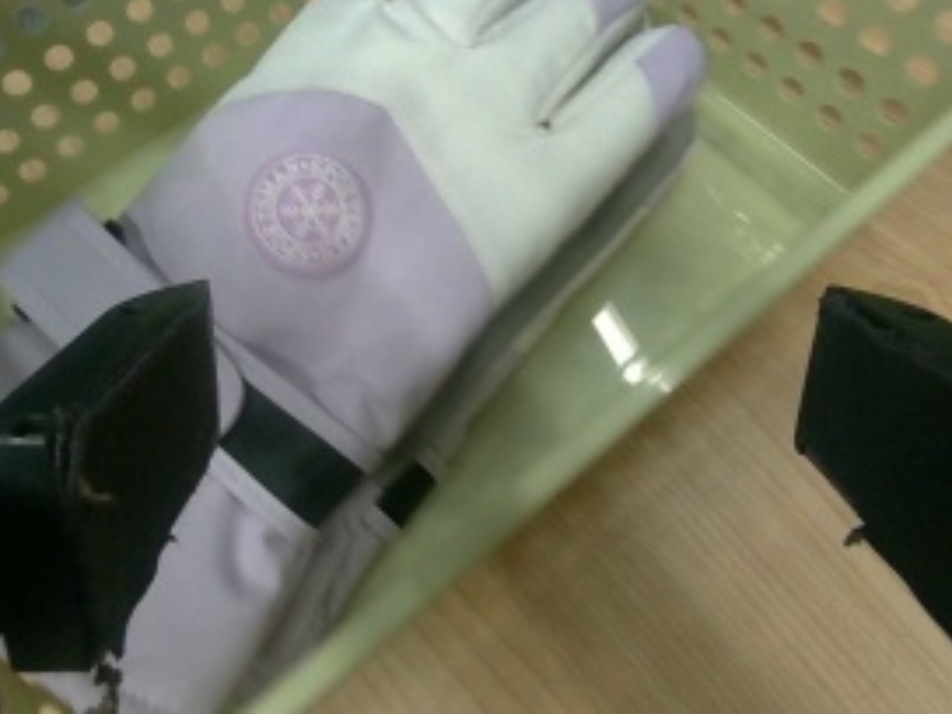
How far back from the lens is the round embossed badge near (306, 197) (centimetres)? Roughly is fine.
18 cm.
